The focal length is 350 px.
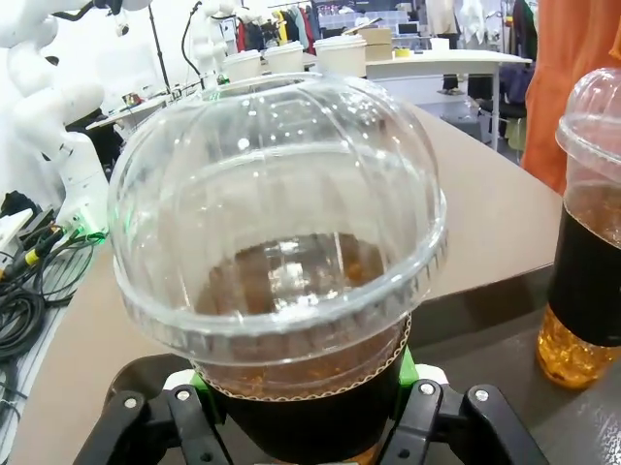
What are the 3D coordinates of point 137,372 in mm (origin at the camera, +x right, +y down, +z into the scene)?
(-119, 90, 210)

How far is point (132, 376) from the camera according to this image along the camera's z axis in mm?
208

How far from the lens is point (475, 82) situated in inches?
140.84

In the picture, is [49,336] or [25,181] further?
[25,181]

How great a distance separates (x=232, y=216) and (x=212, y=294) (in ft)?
0.06

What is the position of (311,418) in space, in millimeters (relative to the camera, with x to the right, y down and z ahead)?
(0, 49, 88)

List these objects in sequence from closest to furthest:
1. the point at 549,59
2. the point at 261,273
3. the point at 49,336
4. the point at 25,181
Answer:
the point at 261,273 < the point at 549,59 < the point at 49,336 < the point at 25,181

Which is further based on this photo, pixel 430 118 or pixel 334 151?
pixel 430 118

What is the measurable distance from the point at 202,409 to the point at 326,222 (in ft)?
0.21

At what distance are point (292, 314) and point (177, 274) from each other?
0.03 m

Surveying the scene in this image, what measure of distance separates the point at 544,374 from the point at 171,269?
0.730 ft

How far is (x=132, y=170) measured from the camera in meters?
0.08

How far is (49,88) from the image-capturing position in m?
0.58

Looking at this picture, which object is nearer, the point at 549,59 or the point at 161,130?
the point at 161,130

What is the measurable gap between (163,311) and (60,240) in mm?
851

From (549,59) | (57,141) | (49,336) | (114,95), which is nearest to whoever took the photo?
(549,59)

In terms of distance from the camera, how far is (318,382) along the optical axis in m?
0.08

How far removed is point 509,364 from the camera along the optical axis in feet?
0.63

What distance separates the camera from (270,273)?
0.230ft

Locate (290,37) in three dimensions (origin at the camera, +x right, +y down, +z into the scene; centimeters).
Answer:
(-24.1, -238.7, 363.5)

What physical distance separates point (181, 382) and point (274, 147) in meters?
0.08

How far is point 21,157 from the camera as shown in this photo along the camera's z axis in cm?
223.9

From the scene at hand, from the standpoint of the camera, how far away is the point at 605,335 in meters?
0.13
